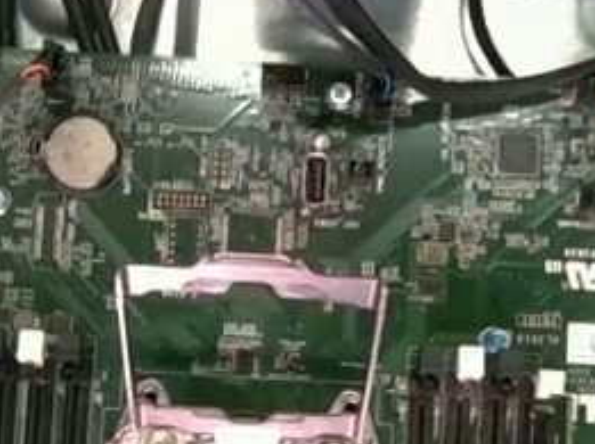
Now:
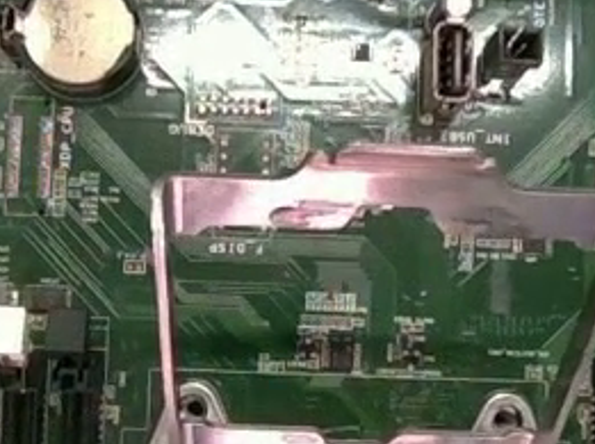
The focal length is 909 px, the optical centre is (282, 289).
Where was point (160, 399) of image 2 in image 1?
[125, 391]
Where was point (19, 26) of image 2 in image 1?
[43, 150]
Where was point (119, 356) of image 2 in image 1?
[103, 361]
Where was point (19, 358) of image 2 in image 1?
[39, 362]
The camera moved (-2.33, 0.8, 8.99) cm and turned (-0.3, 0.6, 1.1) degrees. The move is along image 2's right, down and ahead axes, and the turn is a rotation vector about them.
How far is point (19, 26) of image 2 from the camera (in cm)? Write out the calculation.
In image 1: (43, 150)
Lens distortion: small
Without the rotation = (43, 150) rotated by (0.3, -0.6, -1.1) degrees = (30, 149)
Shift in y = 149 - 26 = 123 px
Pixels from centre = 149 - 289 = -140 px
Depth = (focal length × move down - pixels from centre × move ahead) / shift = (909 × 0.8 - (-140) × 8.99) / 123 = (727.2 - (-1258.6)) / 123 = 1985.8 / 123 = 16.1 cm
